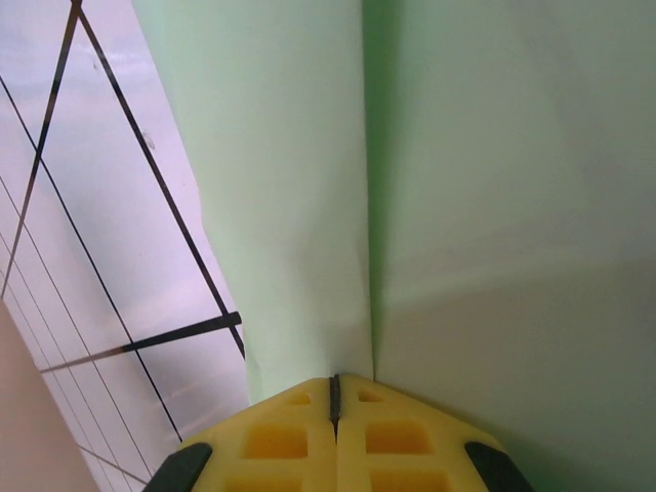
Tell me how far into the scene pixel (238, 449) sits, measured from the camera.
The depth is 0.063 m.

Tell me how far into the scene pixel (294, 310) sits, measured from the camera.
The depth is 0.094 m.

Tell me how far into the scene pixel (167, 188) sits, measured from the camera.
The depth is 0.116 m.

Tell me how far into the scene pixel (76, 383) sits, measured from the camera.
The depth is 0.342 m.

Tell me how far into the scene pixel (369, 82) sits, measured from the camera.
The depth is 0.062 m.

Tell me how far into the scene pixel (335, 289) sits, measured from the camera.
The depth is 0.083 m.

